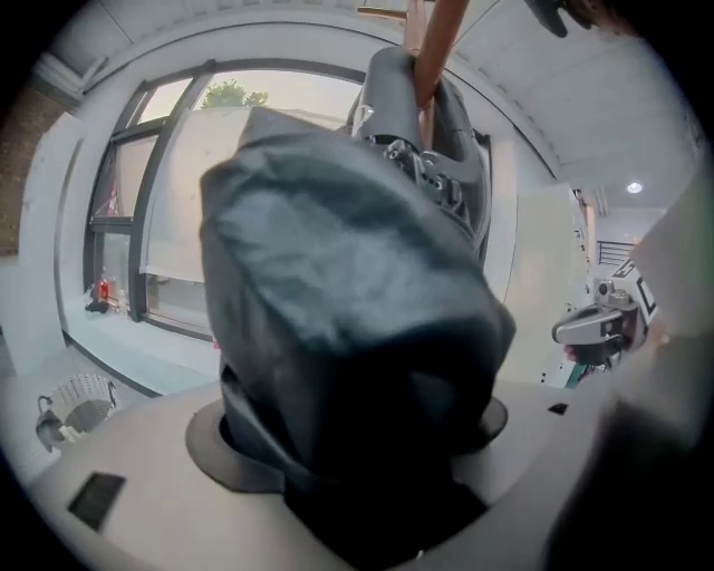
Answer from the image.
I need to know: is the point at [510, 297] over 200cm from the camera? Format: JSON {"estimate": false}
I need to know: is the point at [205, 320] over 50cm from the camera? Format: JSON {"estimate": true}
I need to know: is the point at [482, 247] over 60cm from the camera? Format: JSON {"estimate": true}
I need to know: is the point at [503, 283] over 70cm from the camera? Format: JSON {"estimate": true}
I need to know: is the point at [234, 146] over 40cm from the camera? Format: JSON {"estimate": true}
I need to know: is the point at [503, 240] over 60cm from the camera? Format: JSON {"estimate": true}
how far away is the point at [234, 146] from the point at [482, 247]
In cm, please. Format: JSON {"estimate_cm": 202.9}
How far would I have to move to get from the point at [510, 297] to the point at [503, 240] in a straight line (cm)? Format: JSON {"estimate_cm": 45.5}
